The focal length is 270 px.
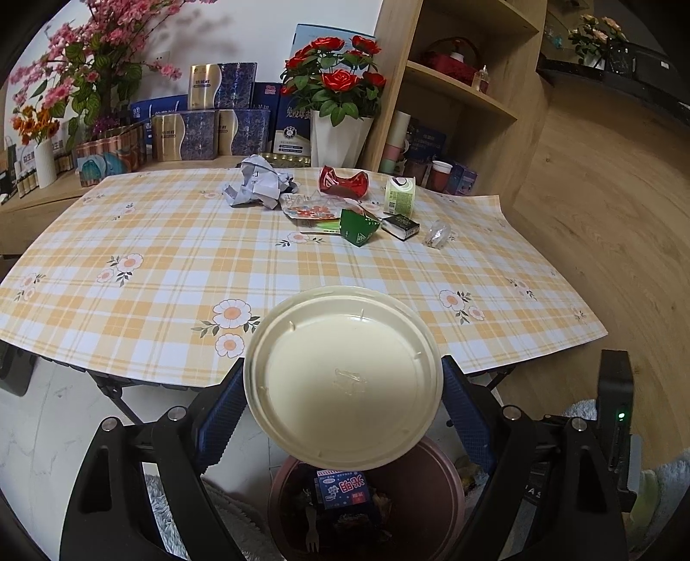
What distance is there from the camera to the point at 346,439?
0.10 m

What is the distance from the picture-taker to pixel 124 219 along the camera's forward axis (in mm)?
323

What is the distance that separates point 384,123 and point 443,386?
661 millimetres

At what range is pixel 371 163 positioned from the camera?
66.4 cm

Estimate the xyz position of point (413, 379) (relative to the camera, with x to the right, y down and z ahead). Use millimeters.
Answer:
(32, 42, 113)

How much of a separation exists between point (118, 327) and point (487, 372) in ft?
1.28

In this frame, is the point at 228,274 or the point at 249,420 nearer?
the point at 228,274

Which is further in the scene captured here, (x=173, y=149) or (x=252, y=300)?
(x=173, y=149)

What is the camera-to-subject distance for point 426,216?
545 millimetres

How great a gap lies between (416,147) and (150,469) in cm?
132.0

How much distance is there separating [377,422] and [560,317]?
46.7 cm

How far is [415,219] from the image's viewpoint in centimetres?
51.5

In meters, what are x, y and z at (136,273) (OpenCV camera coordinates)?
(-0.245, -0.015, 0.245)

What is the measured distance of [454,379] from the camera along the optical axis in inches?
3.73

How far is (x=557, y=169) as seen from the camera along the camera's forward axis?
0.56 m

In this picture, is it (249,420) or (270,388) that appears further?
(249,420)

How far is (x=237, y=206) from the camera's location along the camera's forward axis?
0.41 metres
